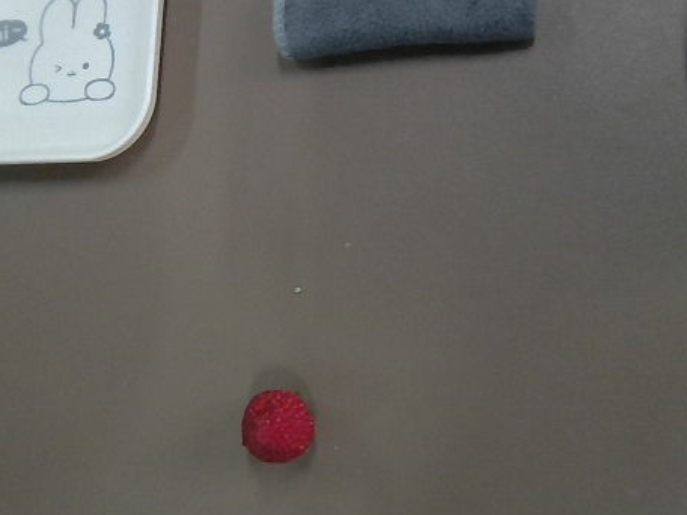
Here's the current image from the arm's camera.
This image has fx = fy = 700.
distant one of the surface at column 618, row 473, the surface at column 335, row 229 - The surface at column 335, row 229
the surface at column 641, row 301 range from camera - 28.4 centimeters
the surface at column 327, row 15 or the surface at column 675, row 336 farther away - The surface at column 327, row 15
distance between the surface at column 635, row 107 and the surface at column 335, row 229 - 14.2 centimeters
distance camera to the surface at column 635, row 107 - 29.4 centimeters
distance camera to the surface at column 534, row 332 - 29.4 centimeters
